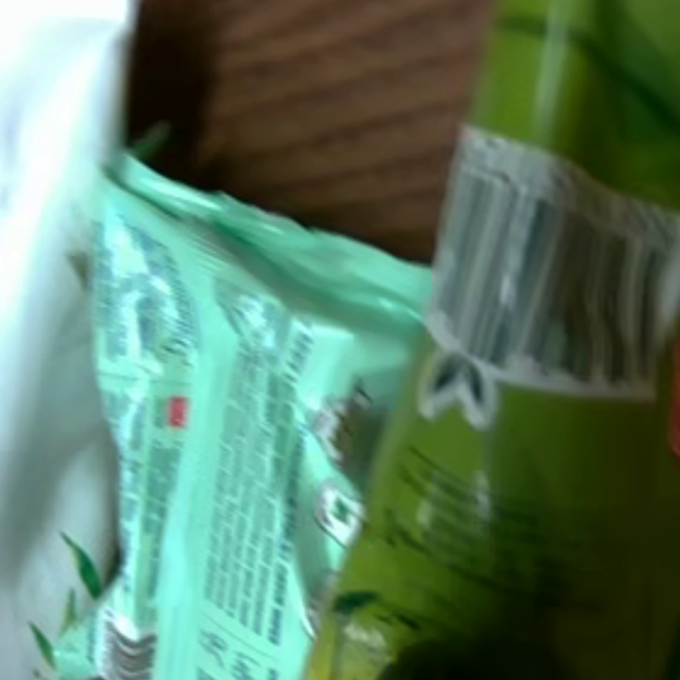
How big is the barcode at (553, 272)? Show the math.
Real size ≈ 2.3 cm
Opposite edges: (439, 238), (678, 310)
Size in the image = √((678 - 439)² + (310 - 238)²) = 250 px
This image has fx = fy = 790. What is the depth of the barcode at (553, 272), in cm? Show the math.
Depth = focal length × real size / size in the image = 790 × 2.3 / 250 = 7.3 cm
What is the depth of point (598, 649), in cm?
8.4
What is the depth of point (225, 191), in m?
0.158
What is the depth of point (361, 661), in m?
0.093
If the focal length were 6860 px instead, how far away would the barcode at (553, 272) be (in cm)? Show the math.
Depth = focal length × real size / size in the image = 6860 × 2.3 / 250 = 63.1 cm
